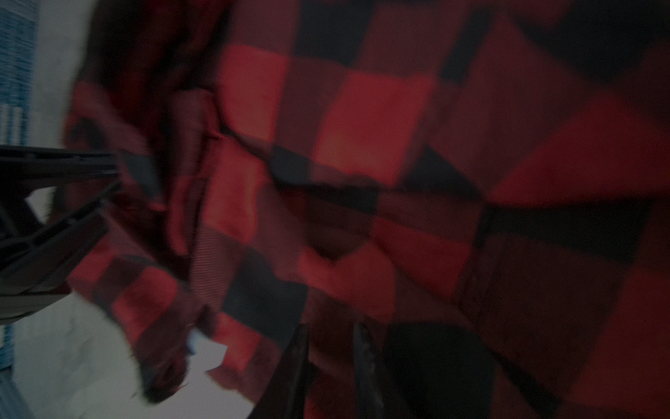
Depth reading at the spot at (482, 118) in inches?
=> 3.5 inches
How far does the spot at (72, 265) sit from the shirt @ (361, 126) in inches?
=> 6.1 inches
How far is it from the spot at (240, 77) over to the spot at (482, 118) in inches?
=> 4.4 inches
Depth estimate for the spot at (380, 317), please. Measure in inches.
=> 3.9 inches
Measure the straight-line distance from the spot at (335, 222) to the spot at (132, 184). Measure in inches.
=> 4.4 inches
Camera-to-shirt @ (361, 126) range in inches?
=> 4.1 inches
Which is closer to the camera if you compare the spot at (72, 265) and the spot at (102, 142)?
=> the spot at (72, 265)
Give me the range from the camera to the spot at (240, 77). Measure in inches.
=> 4.8 inches
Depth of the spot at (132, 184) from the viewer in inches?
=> 5.1 inches
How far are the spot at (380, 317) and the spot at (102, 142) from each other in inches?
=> 7.2 inches
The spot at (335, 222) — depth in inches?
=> 4.6 inches
